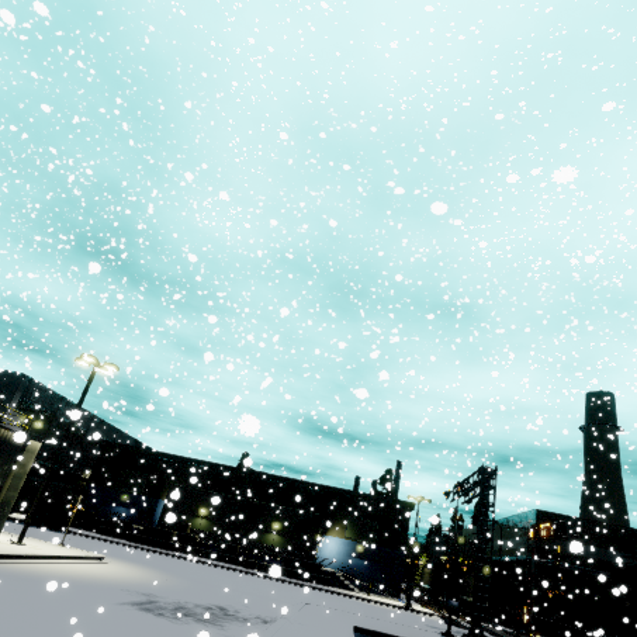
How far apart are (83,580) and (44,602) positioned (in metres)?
5.81

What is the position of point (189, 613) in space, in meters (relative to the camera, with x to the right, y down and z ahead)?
(-4.47, 10.30, 14.58)

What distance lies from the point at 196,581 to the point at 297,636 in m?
13.8

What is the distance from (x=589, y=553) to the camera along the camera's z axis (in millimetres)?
39848

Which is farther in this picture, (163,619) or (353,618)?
(353,618)

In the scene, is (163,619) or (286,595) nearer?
(163,619)

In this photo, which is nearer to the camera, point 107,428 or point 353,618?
point 353,618

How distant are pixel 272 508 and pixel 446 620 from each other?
27400mm

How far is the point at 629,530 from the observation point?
40.4m

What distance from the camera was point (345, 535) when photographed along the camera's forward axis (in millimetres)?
51703

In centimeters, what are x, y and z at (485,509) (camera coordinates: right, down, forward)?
(946, 1093, 2404)

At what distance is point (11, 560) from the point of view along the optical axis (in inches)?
687

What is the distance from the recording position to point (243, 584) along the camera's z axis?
2850 centimetres

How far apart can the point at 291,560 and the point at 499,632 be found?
1900cm

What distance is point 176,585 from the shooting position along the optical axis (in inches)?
822

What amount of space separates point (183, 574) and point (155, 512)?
30.9 metres

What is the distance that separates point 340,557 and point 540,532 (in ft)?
79.2

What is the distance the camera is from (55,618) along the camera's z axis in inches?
415

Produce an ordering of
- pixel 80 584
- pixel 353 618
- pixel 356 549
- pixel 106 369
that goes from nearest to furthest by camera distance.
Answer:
pixel 80 584, pixel 353 618, pixel 106 369, pixel 356 549

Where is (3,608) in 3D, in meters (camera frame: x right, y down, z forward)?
(-7.73, 7.17, 10.46)

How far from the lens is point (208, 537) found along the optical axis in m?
45.0

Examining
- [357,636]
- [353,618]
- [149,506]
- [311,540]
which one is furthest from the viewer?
[149,506]

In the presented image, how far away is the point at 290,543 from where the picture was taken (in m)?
44.3
